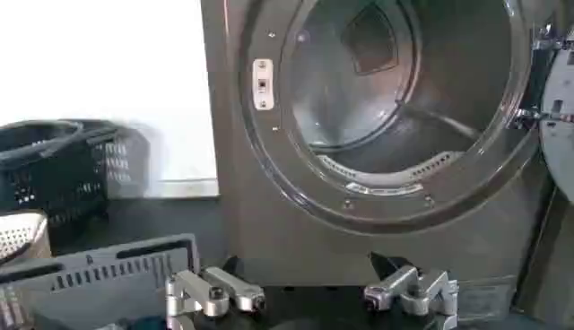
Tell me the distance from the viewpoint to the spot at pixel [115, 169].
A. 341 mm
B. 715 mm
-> B.
